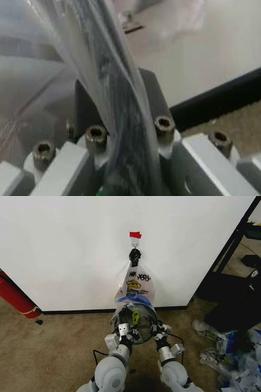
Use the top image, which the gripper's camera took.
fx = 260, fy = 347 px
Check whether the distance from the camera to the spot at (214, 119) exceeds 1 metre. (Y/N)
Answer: N
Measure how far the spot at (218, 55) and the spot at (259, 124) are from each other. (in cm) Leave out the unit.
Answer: 10.9
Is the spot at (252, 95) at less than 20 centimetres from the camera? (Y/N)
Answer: N
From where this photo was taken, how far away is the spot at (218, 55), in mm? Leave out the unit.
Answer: 455
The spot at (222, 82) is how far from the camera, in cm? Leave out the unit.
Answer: 48.1
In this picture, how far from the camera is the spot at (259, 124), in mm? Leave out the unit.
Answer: 476
